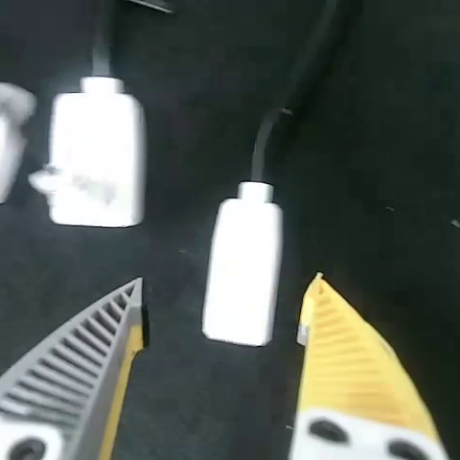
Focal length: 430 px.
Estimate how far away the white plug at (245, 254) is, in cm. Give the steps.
True size ≈ 5.5 cm
Edge pixels: (235, 342), (254, 182)
Size in pixels = sqrt((254 - 235)^2 + (342 - 182)^2) = 161 px
Distance = focal length * true size / size in pixels = 430 * 5.5 / 161 = 14.7 cm
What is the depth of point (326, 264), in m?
0.171
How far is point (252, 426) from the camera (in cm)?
17.5
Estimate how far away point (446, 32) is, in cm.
16.4
